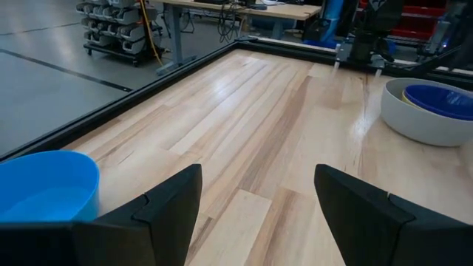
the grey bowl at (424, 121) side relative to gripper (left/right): right
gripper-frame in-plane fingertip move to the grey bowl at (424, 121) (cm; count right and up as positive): 27, -5
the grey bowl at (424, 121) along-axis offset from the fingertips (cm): 25
